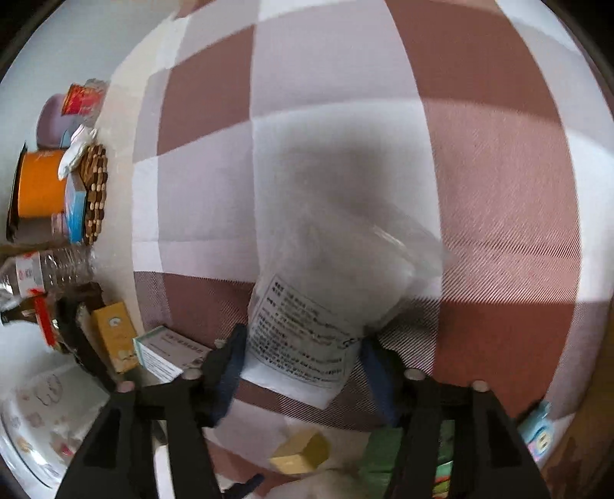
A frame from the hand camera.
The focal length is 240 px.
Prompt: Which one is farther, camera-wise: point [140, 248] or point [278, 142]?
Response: point [140, 248]

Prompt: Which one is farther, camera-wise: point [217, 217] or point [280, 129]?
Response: point [217, 217]

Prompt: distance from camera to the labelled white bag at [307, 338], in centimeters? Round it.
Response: 12 cm

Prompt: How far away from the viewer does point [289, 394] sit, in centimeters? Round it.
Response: 13 cm

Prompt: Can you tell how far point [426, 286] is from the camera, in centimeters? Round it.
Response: 12 cm

